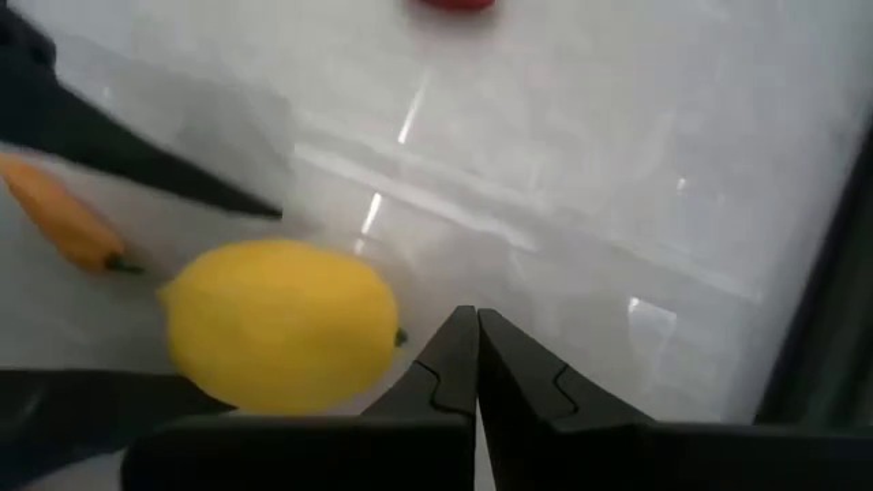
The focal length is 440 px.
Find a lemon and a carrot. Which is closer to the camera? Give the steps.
Lemon: pixel (283, 307), depth ≈ 11.0 cm
Carrot: pixel (86, 240), depth ≈ 15.3 cm
Compare the depths: 11.0 < 15.3
Closer to the camera: lemon
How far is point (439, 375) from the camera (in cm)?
7.0
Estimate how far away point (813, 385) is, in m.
0.14
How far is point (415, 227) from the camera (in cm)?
15.5
